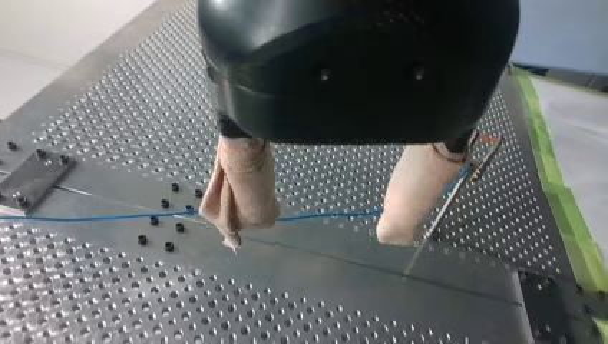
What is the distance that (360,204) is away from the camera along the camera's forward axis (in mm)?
596

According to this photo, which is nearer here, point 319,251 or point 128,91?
point 319,251

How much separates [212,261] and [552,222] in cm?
49.3

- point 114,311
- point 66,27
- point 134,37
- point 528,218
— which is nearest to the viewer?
point 114,311

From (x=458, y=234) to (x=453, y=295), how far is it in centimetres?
10.5

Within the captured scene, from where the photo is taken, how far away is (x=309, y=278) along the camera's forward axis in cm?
49.1

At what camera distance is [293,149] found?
0.655 m

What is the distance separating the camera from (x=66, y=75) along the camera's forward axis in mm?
683

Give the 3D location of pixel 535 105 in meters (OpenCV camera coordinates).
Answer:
(0.474, -0.168, 0.916)

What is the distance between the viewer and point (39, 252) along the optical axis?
0.451 m

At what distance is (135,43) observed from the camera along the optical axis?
79.4 centimetres

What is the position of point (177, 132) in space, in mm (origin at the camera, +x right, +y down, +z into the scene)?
(-192, -77, 636)

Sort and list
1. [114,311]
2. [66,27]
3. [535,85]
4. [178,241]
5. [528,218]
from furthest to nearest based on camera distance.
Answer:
[66,27], [535,85], [528,218], [178,241], [114,311]

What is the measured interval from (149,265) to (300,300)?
0.165 m

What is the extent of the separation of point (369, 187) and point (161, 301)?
0.321 metres

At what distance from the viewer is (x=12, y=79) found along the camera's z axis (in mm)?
1698

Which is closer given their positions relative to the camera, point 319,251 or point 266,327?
point 266,327

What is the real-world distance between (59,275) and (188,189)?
17.3cm

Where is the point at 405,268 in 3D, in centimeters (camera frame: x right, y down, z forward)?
(11.6, 10.1, 52.8)

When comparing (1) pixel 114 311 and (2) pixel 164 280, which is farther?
(2) pixel 164 280

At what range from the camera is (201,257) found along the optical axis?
48.4cm

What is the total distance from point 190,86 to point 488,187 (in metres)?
0.507

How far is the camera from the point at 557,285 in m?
0.551
